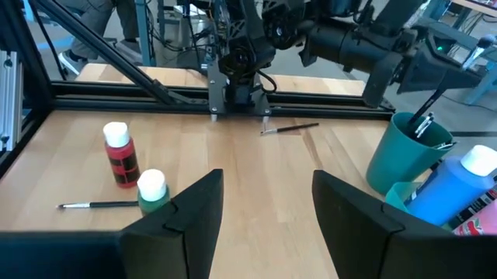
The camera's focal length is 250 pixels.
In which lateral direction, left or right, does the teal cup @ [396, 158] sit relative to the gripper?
Right
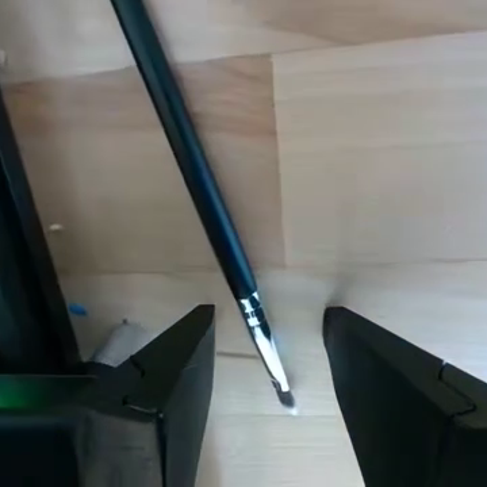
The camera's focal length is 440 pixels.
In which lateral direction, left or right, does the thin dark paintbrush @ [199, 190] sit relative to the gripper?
Left
